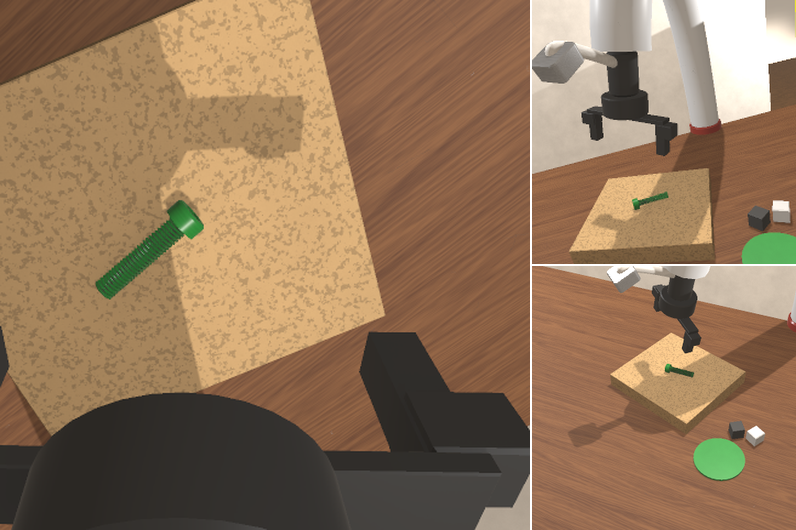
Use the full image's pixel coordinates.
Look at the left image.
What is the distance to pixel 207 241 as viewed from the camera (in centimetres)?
27.5

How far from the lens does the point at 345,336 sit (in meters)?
0.367

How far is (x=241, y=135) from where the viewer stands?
0.844ft

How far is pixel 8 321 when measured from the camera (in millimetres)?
262

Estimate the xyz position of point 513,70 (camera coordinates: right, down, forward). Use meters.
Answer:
(0.133, -0.106, 0.319)

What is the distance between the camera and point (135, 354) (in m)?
0.292

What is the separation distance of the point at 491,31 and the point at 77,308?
262 millimetres

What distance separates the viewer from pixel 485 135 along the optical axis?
0.332 meters

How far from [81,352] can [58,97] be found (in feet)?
0.441

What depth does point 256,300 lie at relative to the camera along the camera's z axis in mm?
299

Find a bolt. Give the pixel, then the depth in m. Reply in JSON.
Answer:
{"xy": [150, 249], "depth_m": 0.254}

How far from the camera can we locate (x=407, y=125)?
31.5cm

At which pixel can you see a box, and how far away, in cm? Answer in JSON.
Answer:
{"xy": [111, 179], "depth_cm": 24.7}

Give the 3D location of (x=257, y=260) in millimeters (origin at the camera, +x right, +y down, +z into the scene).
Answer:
(-5, -3, 288)
